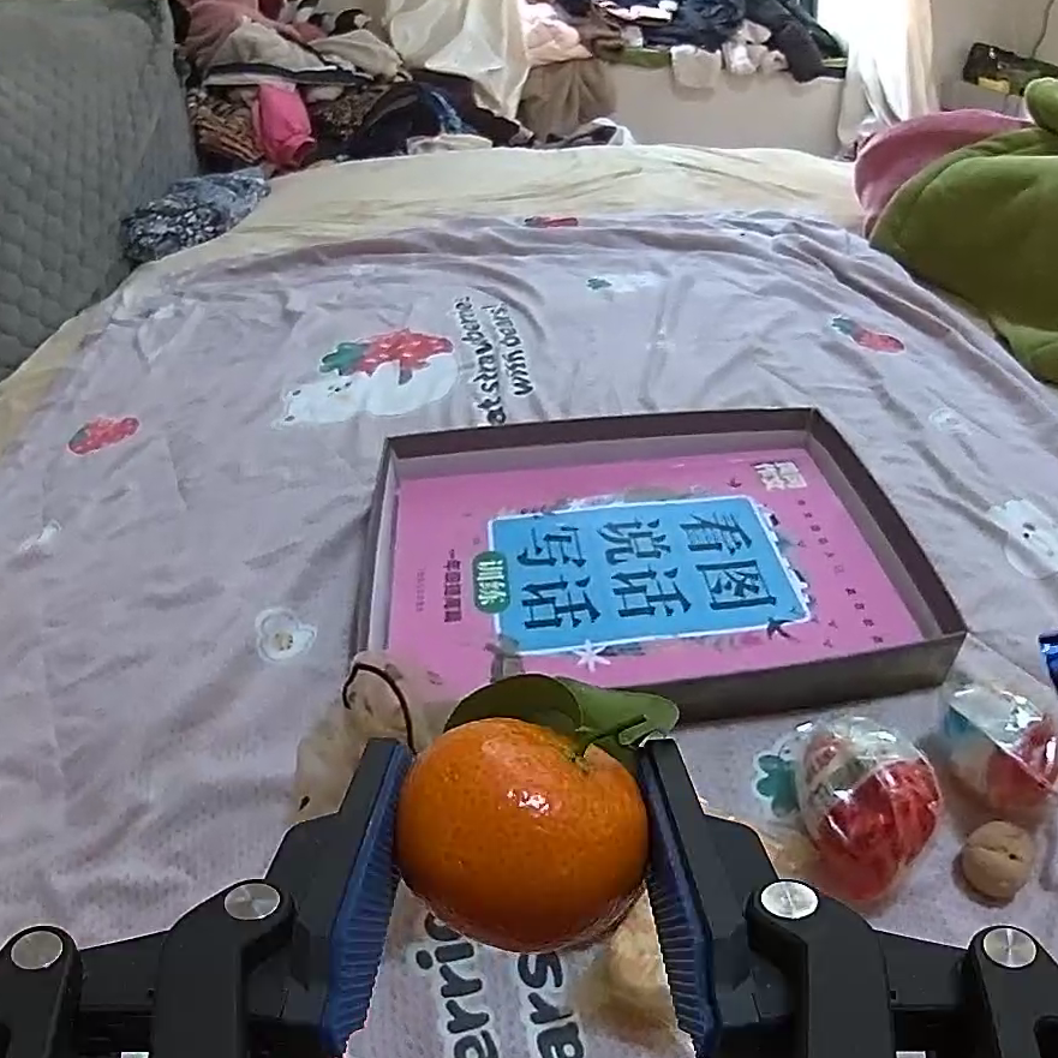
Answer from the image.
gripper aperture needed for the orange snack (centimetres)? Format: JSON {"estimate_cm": 3.6}
